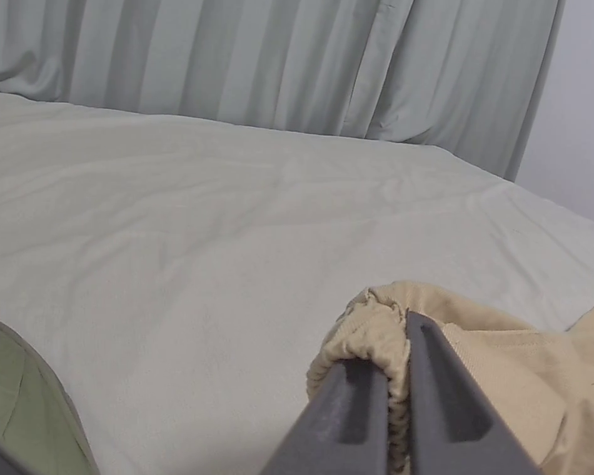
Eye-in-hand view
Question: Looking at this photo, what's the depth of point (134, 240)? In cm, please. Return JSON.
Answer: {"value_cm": 40.9}

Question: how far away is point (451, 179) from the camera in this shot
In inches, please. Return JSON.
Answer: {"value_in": 38.7}

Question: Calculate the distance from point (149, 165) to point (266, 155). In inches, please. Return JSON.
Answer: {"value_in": 12.1}

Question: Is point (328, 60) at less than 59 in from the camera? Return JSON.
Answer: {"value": true}

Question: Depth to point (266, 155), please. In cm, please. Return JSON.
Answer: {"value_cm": 83.1}

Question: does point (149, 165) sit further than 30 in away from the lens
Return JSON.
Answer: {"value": false}

